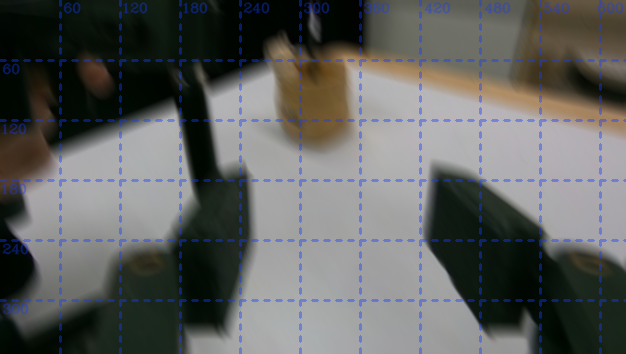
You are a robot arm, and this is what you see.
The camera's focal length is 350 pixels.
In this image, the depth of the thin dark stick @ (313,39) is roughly fifteen inches.
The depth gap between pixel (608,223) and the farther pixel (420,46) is fifty inches.
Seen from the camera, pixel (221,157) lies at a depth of fifteen inches.
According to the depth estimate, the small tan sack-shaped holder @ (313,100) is fourteen inches from the camera.
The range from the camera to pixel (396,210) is twelve inches.
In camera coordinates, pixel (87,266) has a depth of eleven inches.
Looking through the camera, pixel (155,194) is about fourteen inches away.
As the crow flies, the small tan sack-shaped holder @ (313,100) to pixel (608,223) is ten inches.
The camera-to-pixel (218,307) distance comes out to three inches.
